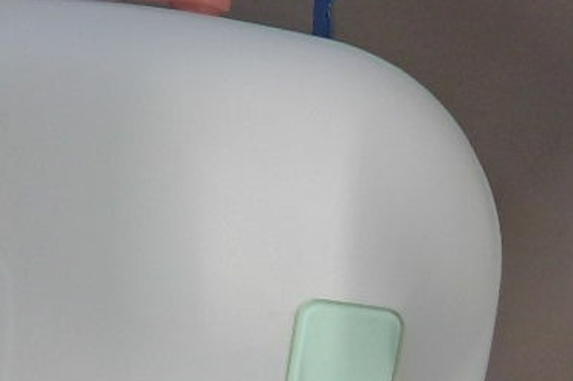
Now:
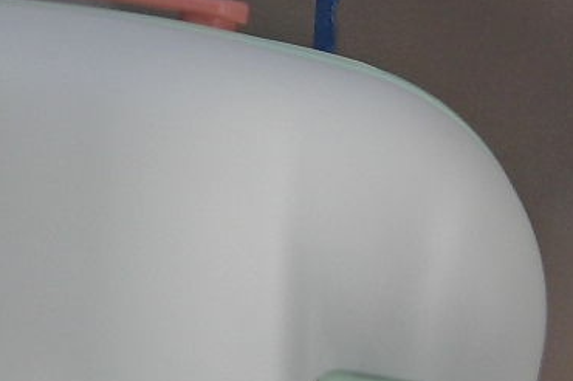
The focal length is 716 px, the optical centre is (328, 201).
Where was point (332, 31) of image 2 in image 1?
[329, 27]
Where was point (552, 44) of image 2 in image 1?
[533, 39]
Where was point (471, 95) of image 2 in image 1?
[459, 87]
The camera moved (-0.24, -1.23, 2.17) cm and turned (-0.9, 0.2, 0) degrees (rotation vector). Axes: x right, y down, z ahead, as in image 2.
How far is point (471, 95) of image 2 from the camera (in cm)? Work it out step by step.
Match in image 1: (459, 87)
Lens distortion: small
With the camera's turn undone = (459, 87) rotated by (0.9, -0.2, 0) degrees = (457, 76)
Parallax in y = 76 - 95 = -19 px
Pixels from centre = 76 - 201 = -125 px
Depth = (focal length * move down - pixels from centre * move ahead) / parallax = (716 * (-1.23) - (-125) * 2.17) / (-19) = (-880.68 - (-271.25)) / (-19) = -609.43 / (-19) = 32.1 cm
